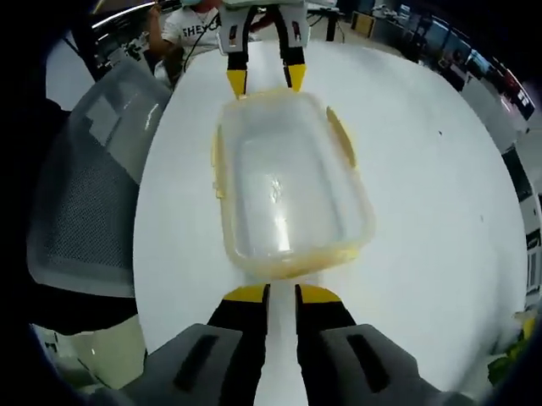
Which is closer to where the photo was taken from, the surface at (329,195) or the surface at (203,151)?
surface at (329,195)
Depth reading at the container seen at (288,182) (millimetres)?
210
The container seen at (288,182) is how far from the surface at (417,271) (millimetres)?
200
Give an estimate of the distance between the surface at (176,243) and the surface at (329,195). I need it in millimetres.
190
Work out how far the surface at (367,183) is from the camera's viewpoint. I need it in millimetres.
206
How far off is the surface at (176,243) from whoever took this picture (millimetres)?
187
